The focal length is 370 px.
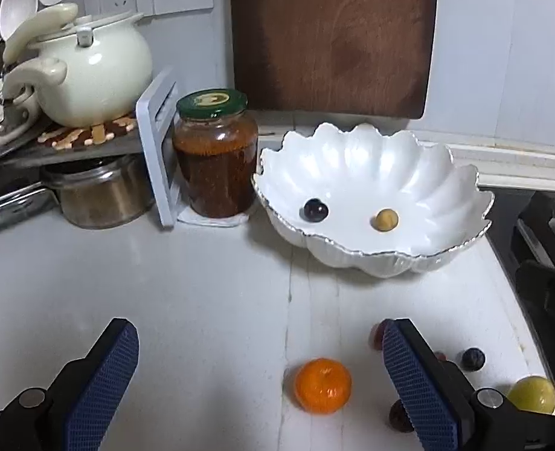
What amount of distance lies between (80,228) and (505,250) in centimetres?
56.3

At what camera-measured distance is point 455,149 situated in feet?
1.771

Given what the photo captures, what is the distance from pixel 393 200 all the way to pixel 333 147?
11.6 centimetres

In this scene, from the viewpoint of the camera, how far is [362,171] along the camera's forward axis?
526 mm

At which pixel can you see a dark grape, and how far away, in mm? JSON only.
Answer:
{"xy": [314, 210], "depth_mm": 436}

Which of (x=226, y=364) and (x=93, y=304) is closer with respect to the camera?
(x=226, y=364)

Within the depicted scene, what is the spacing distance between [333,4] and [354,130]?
0.189m

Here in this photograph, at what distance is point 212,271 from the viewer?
0.399 m

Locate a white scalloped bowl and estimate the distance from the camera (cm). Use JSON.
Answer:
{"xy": [416, 176], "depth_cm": 50.2}

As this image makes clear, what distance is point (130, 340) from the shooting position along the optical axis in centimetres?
10.6

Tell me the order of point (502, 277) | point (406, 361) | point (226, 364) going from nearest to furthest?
1. point (406, 361)
2. point (226, 364)
3. point (502, 277)

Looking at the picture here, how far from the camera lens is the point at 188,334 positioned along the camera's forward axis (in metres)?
0.334

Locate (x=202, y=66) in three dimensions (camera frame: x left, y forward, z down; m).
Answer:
(0.108, 0.497, -0.230)

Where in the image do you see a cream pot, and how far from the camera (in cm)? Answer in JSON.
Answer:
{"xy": [96, 74], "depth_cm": 35.5}

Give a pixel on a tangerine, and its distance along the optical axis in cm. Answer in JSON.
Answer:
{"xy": [324, 385], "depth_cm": 25.6}

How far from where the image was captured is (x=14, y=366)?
0.939ft

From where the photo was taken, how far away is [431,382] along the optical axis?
0.267 feet

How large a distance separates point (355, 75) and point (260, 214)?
0.745 ft

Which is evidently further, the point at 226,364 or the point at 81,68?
the point at 81,68

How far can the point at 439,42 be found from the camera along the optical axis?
17.70 inches

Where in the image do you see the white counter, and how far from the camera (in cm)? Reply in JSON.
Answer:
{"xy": [156, 309], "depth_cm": 35.5}

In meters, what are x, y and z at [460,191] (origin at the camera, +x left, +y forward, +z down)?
(-0.239, 0.442, -0.044)

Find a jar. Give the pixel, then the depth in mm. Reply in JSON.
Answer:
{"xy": [215, 155], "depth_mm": 404}
